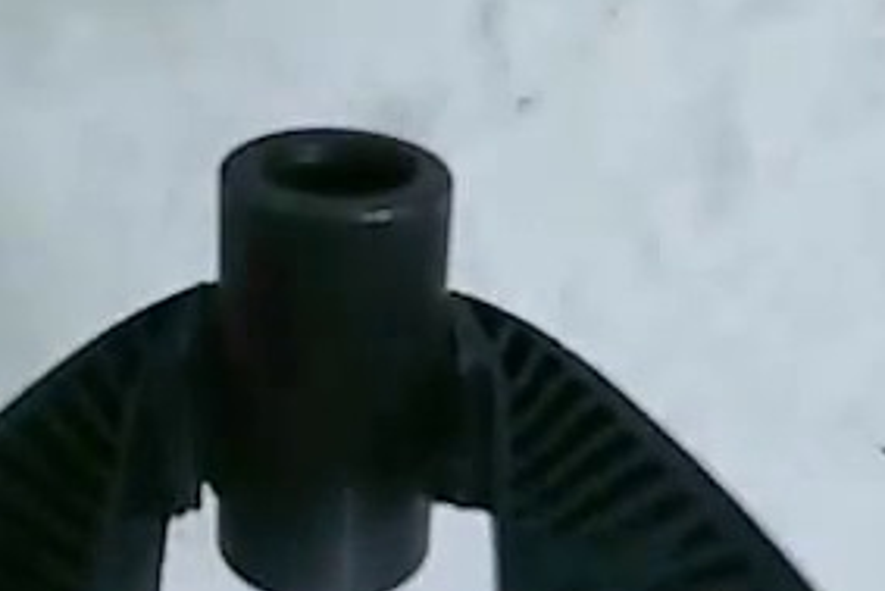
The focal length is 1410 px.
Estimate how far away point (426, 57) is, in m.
0.176
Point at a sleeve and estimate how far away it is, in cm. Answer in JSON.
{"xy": [329, 229], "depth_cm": 11.1}
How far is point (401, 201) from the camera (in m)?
0.113
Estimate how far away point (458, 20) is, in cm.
17.5
